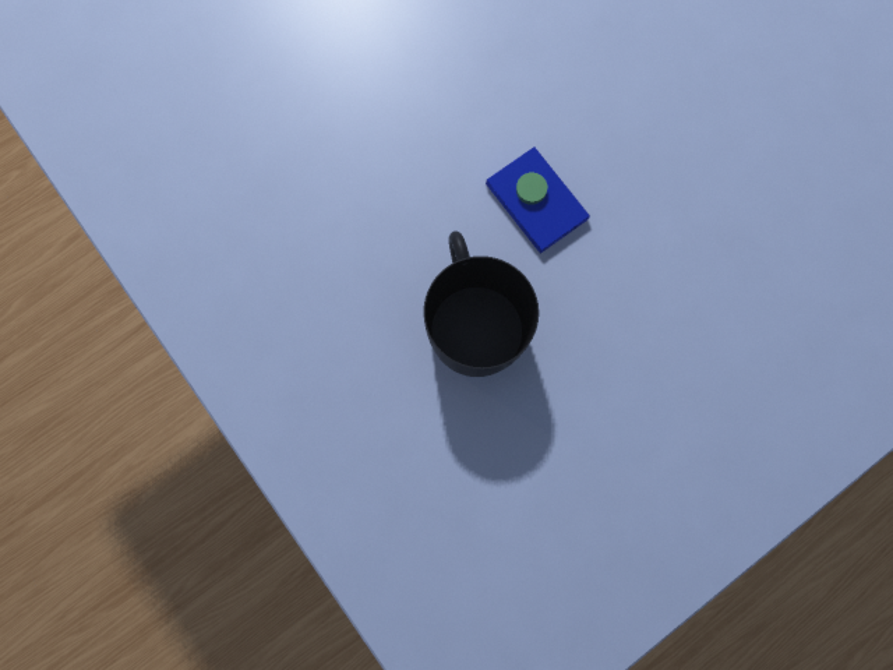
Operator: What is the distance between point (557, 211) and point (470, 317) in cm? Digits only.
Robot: 11
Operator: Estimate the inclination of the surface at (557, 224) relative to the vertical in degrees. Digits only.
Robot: 90
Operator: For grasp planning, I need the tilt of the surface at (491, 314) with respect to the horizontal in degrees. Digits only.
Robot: 0
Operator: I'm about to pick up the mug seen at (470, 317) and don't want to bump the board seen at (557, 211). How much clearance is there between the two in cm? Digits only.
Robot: 5
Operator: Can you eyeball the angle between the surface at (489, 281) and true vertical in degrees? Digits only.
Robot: 5
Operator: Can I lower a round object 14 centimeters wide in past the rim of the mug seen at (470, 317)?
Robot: no
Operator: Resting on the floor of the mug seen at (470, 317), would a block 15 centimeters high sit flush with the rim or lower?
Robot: no
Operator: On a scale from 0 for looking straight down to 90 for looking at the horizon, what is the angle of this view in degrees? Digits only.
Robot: 11
